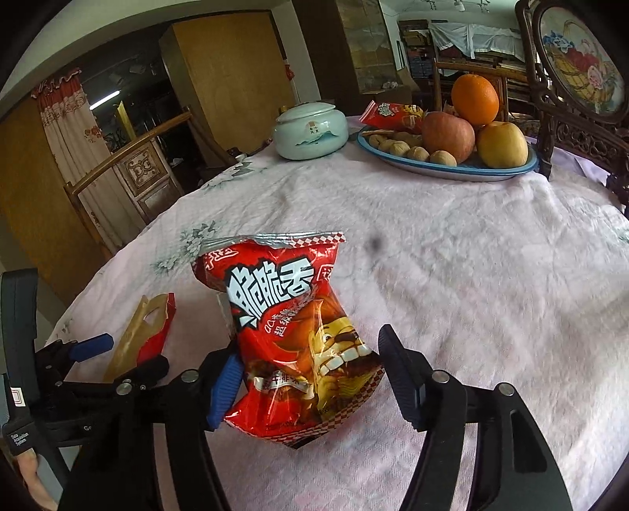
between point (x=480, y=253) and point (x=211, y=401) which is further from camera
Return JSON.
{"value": "point (x=480, y=253)"}

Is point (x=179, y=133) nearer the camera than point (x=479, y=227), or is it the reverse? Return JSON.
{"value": "point (x=479, y=227)"}

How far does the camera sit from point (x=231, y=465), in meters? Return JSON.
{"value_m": 0.096}

